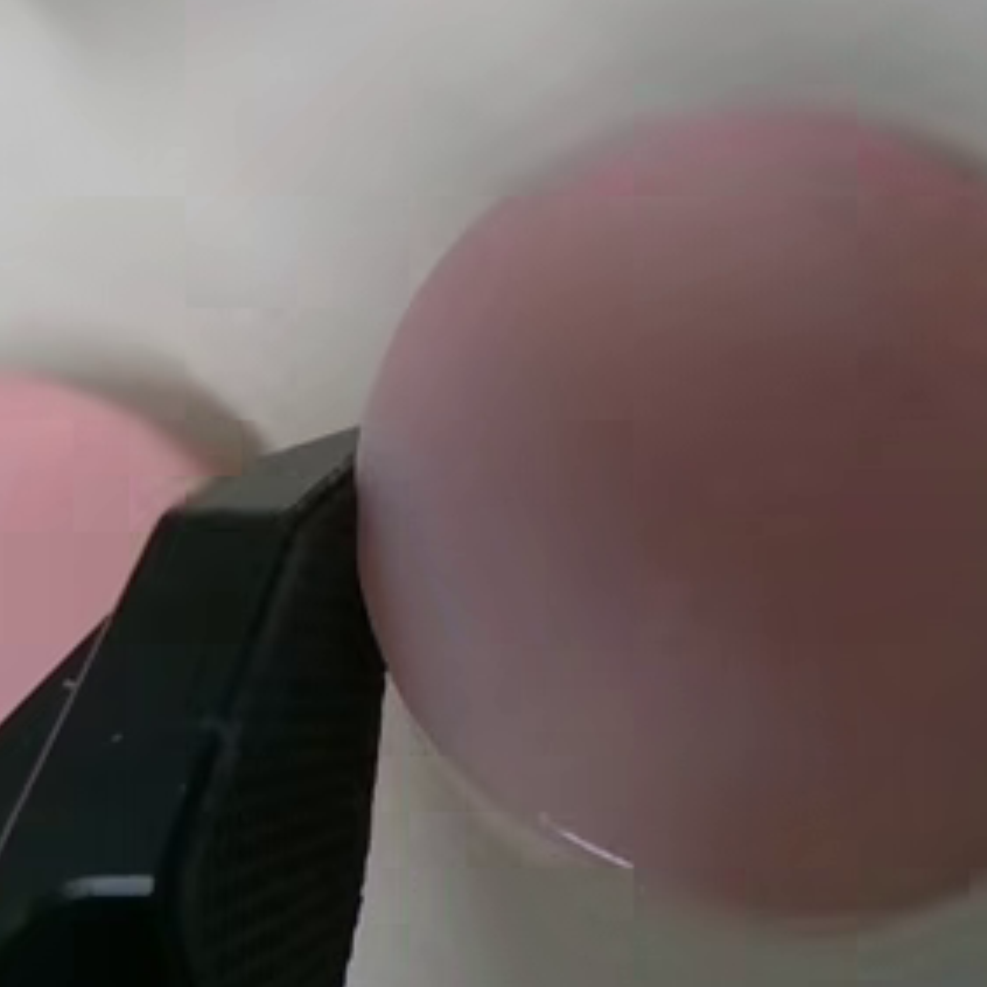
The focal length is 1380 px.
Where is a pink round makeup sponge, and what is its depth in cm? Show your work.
Position in the image: (785, 467)
Edge pixels: (634, 866), (933, 149)
Apparent span = sqrt((933 - 634)^2 + (866 - 149)^2) = 777 px
Physical span: about 4.6 cm
Distance from the camera = focal length * physical span / apparent span = 1380 * 4.6 / 777 = 8.2 cm
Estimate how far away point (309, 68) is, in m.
0.16
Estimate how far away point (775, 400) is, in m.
0.08
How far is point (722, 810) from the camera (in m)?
0.07
